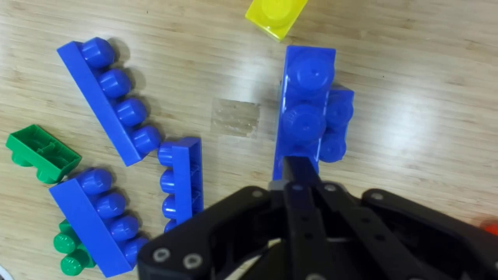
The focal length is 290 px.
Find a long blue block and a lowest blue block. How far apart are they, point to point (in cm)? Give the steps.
Long blue block: at (179, 154), depth ≈ 28.6 cm
Lowest blue block: at (92, 205), depth ≈ 31.3 cm
Difference across the image ≈ 11.7 cm
Depth difference = 31.3 − 28.6 = 2.7 cm
Straight-line distance = √(difference across the image² + depth difference²) = √(11.7² + 2.7²) = 12.0 cm
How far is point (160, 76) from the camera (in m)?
0.296
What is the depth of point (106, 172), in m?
0.325
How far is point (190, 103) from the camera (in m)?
0.301
